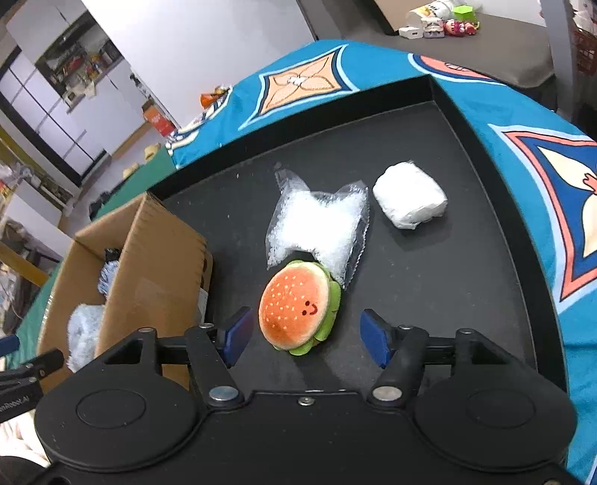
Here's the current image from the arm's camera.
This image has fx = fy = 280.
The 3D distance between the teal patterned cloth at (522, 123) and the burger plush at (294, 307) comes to 25.9 cm.
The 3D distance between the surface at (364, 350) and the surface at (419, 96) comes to 24.7 cm.
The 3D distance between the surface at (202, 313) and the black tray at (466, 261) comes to 20.0 cm.
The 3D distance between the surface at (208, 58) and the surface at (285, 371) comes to 143.5 cm.
